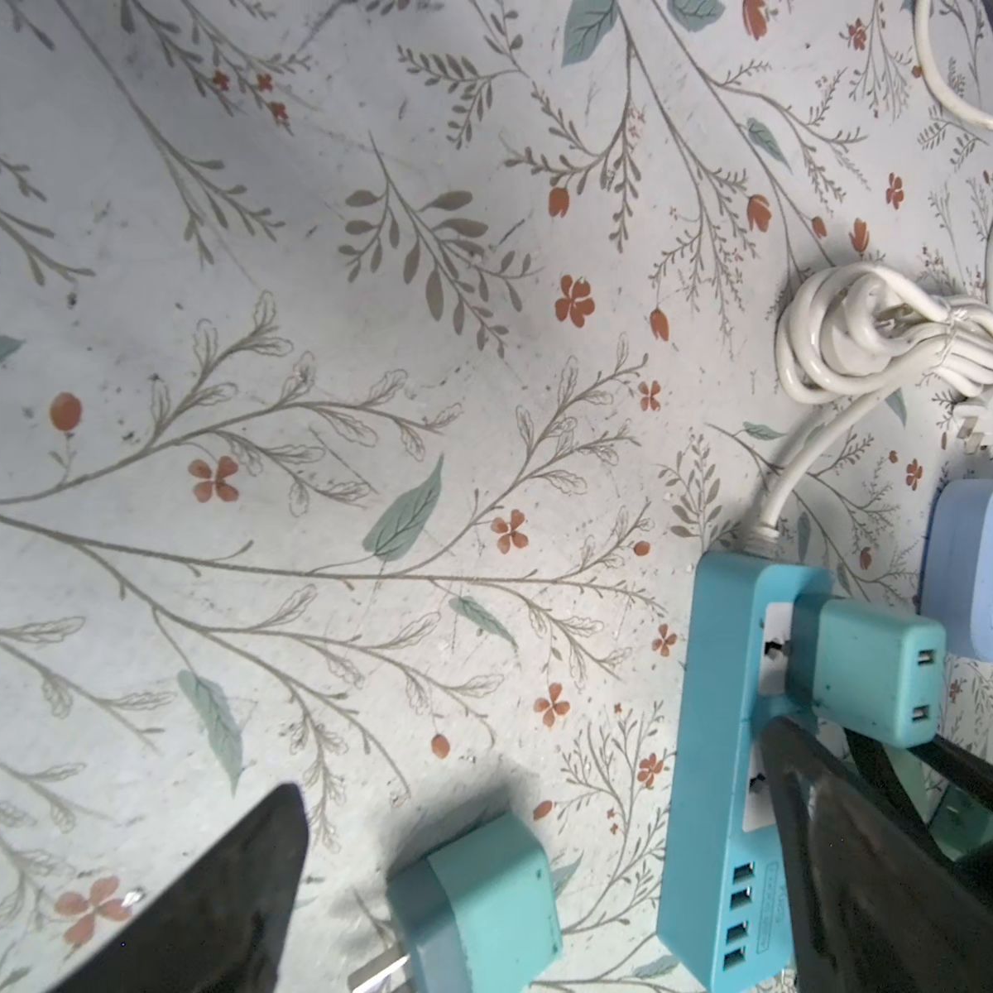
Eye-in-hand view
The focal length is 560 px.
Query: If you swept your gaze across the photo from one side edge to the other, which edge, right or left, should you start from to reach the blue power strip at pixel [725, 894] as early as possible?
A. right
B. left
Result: A.
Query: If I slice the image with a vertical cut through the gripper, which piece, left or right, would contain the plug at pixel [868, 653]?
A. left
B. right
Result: B.
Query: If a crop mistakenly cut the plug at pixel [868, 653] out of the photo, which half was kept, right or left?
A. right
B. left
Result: B.
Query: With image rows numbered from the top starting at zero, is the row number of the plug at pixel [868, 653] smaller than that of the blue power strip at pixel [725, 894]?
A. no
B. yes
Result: B.
